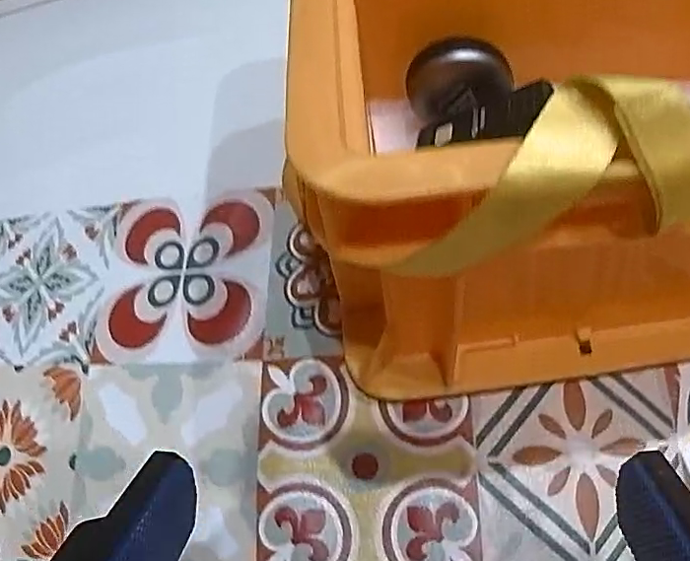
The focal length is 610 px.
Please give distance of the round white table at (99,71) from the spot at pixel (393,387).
329 mm.
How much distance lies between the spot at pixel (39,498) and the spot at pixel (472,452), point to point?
204 mm.
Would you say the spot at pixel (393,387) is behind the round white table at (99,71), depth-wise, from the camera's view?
No.
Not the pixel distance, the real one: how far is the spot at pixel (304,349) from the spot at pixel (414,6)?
174 mm.
